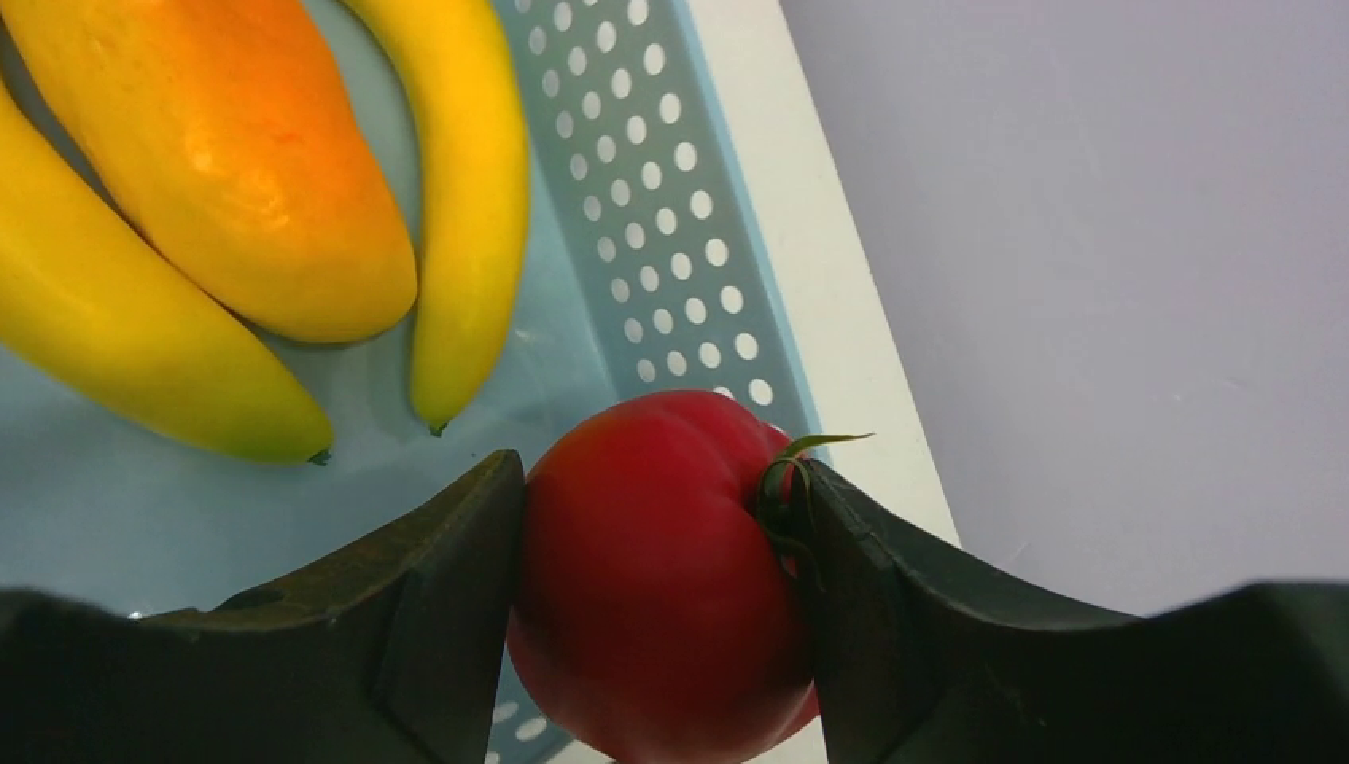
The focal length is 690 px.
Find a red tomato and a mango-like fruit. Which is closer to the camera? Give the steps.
Red tomato: at (653, 604), depth ≈ 11.3 cm
Mango-like fruit: at (239, 159), depth ≈ 14.9 cm
Compare the depths: 11.3 < 14.9
Closer to the camera: red tomato
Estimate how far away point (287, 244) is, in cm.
15.6
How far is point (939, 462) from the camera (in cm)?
44.3
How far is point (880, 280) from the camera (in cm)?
43.1
